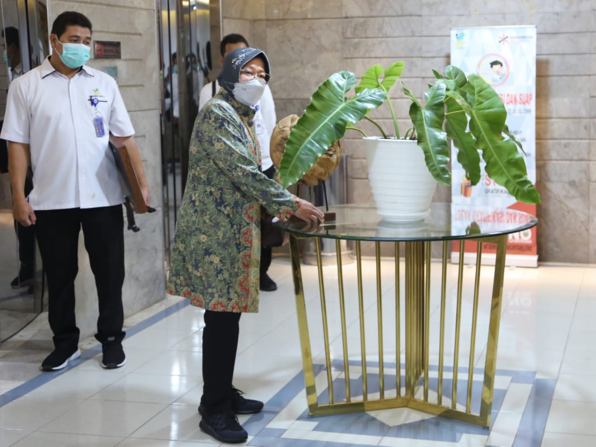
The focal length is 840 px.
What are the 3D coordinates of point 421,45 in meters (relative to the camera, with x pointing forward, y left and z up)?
(6.79, -0.99, 1.43)

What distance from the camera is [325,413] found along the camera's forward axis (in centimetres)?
351

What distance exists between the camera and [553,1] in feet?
21.2

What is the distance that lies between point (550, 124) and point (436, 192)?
1.02 metres

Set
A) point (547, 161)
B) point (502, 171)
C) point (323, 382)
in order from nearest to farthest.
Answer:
point (502, 171), point (323, 382), point (547, 161)

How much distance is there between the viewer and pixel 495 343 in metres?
3.26

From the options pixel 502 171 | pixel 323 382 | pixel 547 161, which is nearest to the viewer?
pixel 502 171

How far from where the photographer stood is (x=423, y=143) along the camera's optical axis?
9.89 ft

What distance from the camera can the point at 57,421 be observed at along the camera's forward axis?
11.5 feet

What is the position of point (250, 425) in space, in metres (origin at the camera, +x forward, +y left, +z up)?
(3.43, 0.19, -0.82)

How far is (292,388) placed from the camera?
3879 mm

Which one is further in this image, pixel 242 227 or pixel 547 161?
pixel 547 161

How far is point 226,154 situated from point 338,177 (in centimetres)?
379

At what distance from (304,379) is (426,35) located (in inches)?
153

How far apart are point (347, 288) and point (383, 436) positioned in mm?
2658

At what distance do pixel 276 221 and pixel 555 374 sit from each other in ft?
5.44

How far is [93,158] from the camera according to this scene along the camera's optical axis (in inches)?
160

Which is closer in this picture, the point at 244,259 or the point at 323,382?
the point at 244,259

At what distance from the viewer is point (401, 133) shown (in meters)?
7.11

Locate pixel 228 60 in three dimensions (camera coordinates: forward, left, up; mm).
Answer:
(3149, 258, 611)

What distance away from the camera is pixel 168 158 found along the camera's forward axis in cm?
619

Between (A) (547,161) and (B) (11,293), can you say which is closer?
(B) (11,293)

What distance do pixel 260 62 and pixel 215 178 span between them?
484 millimetres
